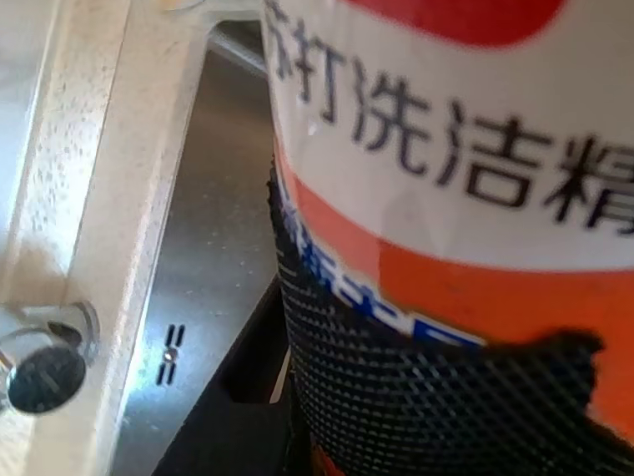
Compute the depth of the surface at <377, 364> in camera coordinates.
(a) 63mm (b) 36mm (c) 20mm (d) 112mm
Answer:
(a)
I need to know which of the surface at <124, 4> and the surface at <452, 461> is farther from the camera.
(a) the surface at <124, 4> (b) the surface at <452, 461>
Answer:
(a)
closer to camera: the surface at <333, 412> or the surface at <46, 425>?
(a) the surface at <46, 425> (b) the surface at <333, 412>
Answer:
(b)
Camera-to-surface at <127, 326> range?
(a) 205mm (b) 423mm (c) 875mm
Answer:
(b)
What's the distance to the surface at <59, 194> from the camera position?
(a) 149mm (b) 817mm (c) 463mm (d) 263mm
Answer:
(c)
how far away is the surface at <124, 4> from the surface at <59, 194>
(a) 612mm (b) 251mm (c) 160mm (d) 392mm
Answer:
(c)
